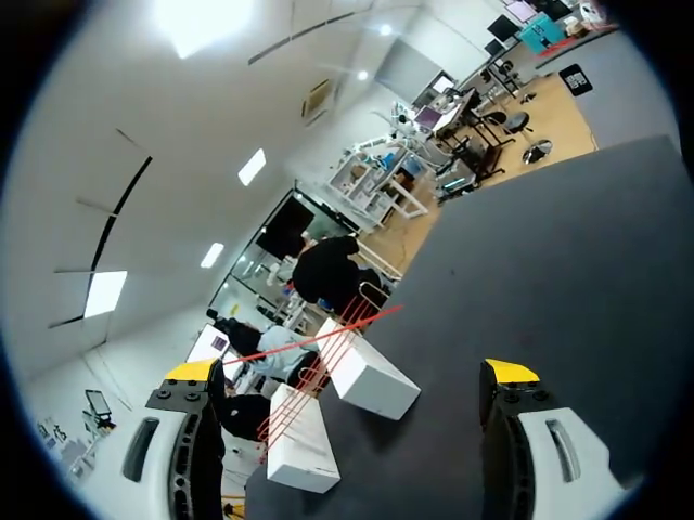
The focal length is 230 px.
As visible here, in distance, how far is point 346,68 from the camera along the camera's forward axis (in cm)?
306.0

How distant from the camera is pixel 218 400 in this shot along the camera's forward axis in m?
0.071

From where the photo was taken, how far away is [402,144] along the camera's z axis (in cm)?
245.0

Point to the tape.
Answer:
[351, 327]

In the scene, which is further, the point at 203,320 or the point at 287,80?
the point at 203,320

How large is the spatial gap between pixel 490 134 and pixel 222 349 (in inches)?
177.02

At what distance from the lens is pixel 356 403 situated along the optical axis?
0.269 metres

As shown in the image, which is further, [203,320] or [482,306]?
[203,320]

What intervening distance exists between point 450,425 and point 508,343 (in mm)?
125

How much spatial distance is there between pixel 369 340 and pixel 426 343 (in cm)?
20.3

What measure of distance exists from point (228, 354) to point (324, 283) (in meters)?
1.684

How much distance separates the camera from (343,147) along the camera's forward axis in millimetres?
4726

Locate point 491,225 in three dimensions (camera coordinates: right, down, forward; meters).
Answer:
(0.278, -0.078, 0.393)

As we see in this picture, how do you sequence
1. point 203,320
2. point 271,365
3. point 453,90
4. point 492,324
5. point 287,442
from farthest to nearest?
point 203,320 > point 453,90 > point 271,365 > point 287,442 > point 492,324

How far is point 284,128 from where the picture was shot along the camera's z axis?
129.34 inches

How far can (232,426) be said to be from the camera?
119.4cm

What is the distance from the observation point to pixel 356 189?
4668 mm

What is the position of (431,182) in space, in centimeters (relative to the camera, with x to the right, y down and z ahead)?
(139.6, -146.9, 373.3)
